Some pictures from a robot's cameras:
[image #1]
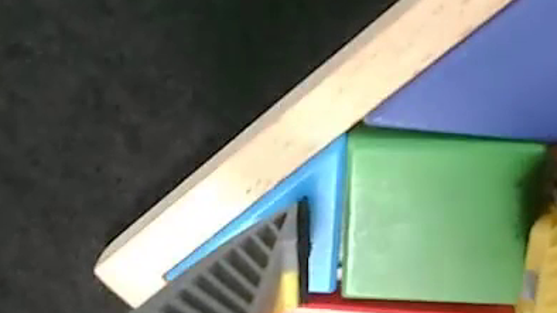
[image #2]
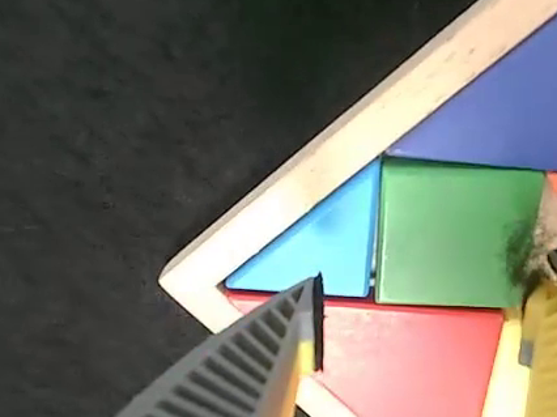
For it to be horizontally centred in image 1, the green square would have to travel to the left.
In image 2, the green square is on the right.
